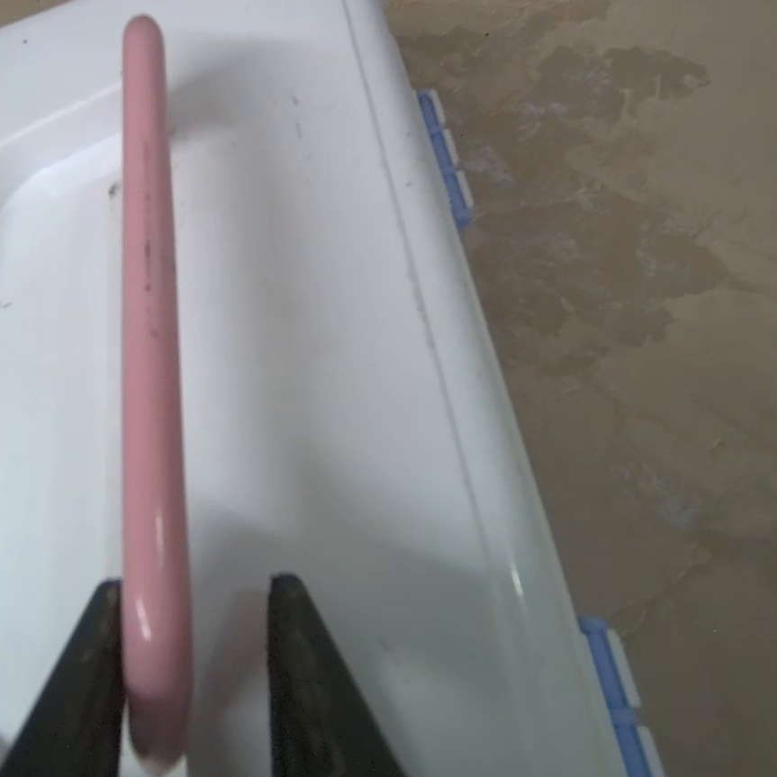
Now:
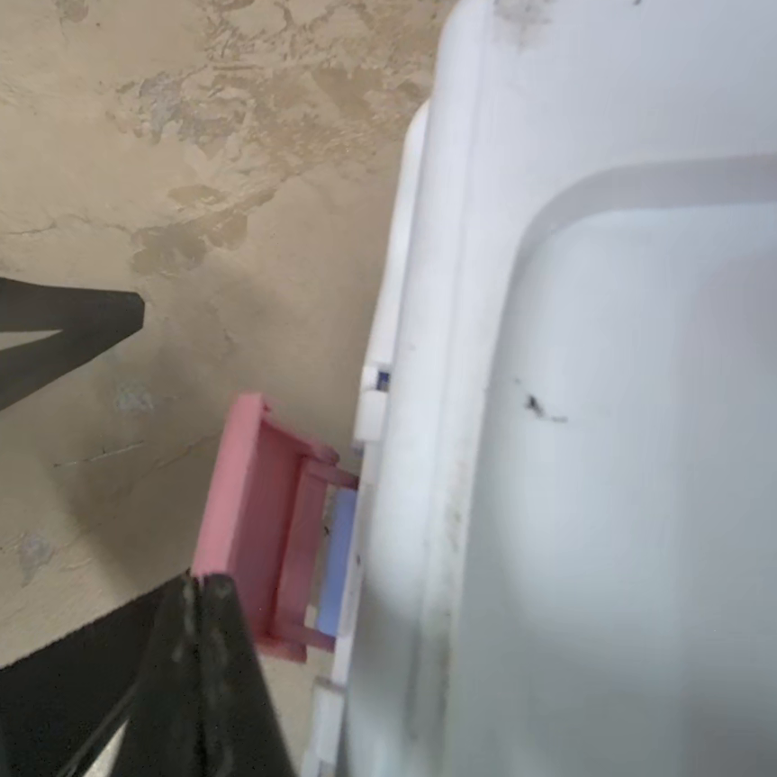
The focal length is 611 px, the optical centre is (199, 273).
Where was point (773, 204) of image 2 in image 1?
[110, 134]
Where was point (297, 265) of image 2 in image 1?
hidden
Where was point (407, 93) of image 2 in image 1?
hidden
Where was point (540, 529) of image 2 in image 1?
out of view
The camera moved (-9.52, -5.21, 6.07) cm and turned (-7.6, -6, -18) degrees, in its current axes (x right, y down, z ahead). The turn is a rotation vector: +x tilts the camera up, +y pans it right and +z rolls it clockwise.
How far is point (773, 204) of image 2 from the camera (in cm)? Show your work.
Match in image 1: (110, 134)
Lens distortion: small, but non-square pixels can throw off triangulation
Estimated depth ≈ 11.0 cm
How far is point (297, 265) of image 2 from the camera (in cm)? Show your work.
Match in image 1: hidden, so can't triangulate
Estimated depth ≈ 26.5 cm
